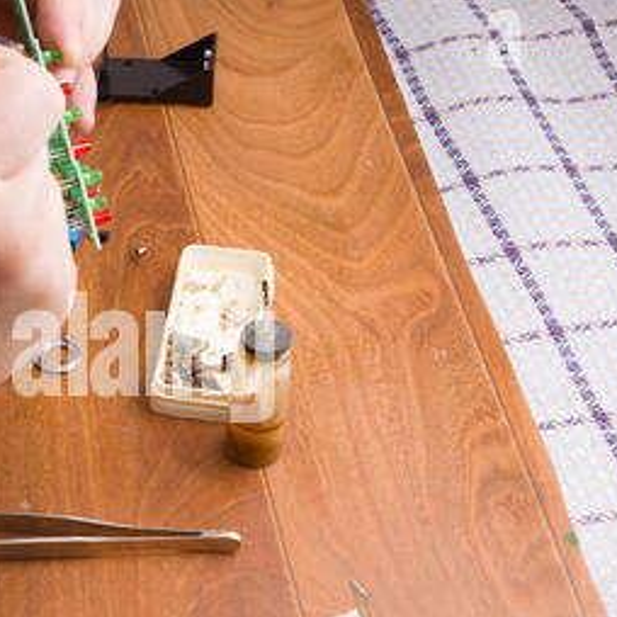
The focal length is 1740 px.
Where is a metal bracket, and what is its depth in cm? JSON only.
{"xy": [163, 76], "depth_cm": 77.7}
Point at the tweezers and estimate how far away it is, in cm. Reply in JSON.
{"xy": [49, 540], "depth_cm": 61.1}
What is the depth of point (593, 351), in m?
1.00
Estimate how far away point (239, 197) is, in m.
0.74
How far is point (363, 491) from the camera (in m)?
0.64
